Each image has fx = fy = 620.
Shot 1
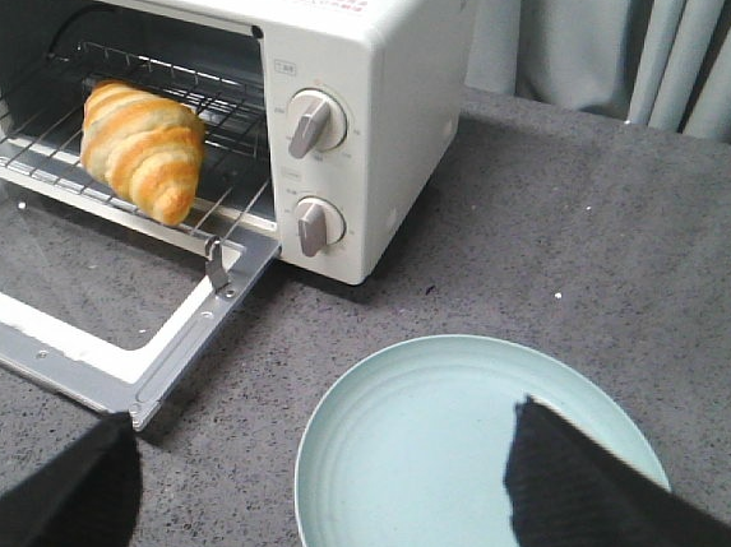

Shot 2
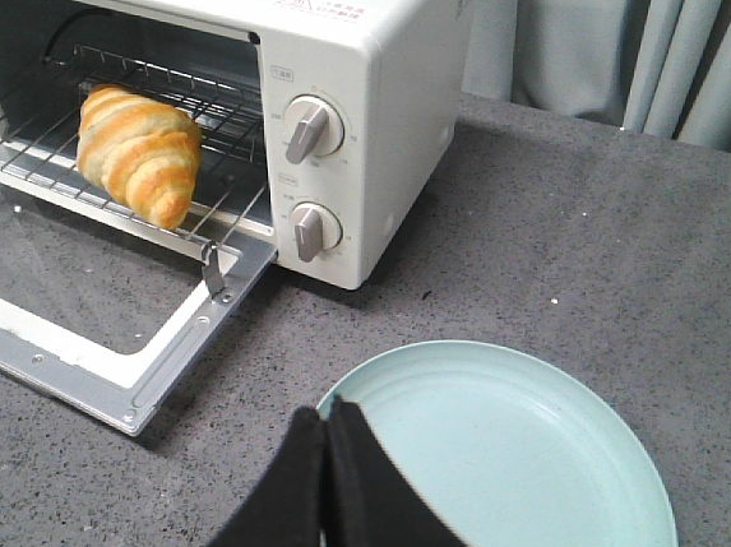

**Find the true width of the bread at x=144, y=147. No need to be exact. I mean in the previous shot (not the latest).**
82 millimeters

